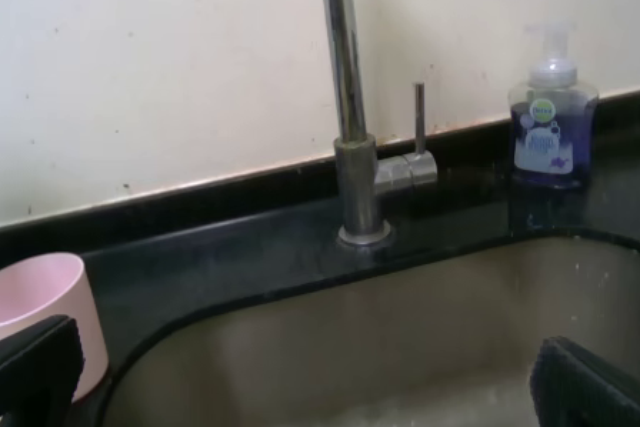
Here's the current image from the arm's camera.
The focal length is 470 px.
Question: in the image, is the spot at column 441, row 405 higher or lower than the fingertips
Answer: Lower.

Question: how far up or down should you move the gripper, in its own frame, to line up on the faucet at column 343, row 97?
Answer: Down by 46 millimetres.

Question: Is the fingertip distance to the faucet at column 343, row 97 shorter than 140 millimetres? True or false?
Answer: False.

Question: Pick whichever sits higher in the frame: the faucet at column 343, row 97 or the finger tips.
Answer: The faucet at column 343, row 97.

